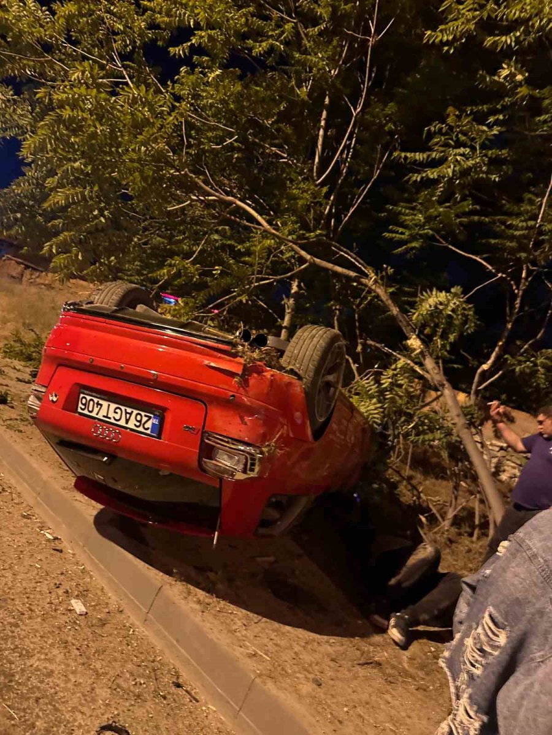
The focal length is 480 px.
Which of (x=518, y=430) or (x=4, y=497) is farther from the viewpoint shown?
(x=518, y=430)

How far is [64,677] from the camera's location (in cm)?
200

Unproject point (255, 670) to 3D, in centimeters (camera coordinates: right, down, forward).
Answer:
(-9, 139, 221)

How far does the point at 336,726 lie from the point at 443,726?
1116 mm

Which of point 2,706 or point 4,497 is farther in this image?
point 4,497

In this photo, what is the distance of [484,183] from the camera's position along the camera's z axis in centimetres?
601

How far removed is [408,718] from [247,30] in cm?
695

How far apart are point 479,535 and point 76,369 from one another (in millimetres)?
3939

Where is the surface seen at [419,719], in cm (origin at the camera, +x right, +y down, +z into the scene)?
(67, 165, 226)

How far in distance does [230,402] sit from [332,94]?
232 inches

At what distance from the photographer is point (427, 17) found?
21.2 feet

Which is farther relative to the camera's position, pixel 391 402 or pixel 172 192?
pixel 172 192

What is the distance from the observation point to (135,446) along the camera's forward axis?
252 cm

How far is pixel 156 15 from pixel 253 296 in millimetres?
3616

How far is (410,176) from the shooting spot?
5.59 m

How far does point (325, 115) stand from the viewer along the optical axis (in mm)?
7035

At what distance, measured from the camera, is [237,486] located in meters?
2.53

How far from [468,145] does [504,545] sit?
5.32 meters

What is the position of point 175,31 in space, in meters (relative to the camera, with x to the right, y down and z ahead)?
(-1.28, -4.26, 6.11)

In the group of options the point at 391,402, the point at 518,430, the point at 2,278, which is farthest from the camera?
the point at 2,278

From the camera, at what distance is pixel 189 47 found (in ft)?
20.3

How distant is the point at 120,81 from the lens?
625cm

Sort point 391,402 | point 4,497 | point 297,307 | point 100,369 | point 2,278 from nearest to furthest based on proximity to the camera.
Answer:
point 100,369 → point 4,497 → point 391,402 → point 297,307 → point 2,278
